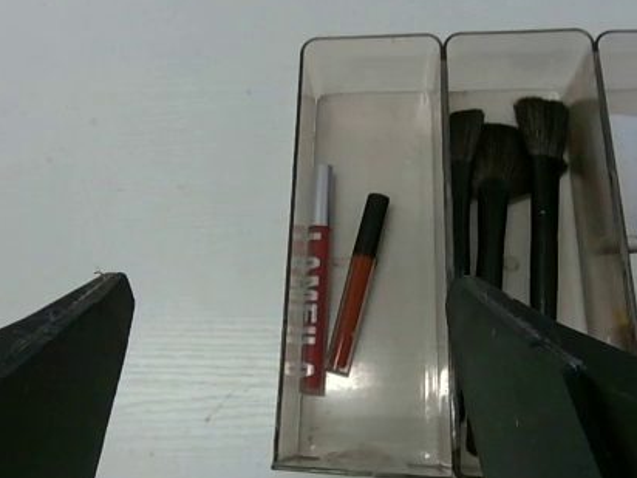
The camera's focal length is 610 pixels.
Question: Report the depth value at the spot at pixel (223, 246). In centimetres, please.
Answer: 37 cm

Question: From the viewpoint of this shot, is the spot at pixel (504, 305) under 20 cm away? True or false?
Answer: true

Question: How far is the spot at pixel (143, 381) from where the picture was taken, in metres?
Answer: 0.35 m

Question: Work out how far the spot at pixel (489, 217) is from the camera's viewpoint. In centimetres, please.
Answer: 35 cm

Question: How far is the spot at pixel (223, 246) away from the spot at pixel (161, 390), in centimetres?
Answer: 9 cm

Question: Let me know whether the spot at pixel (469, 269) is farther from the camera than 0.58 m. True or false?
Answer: false

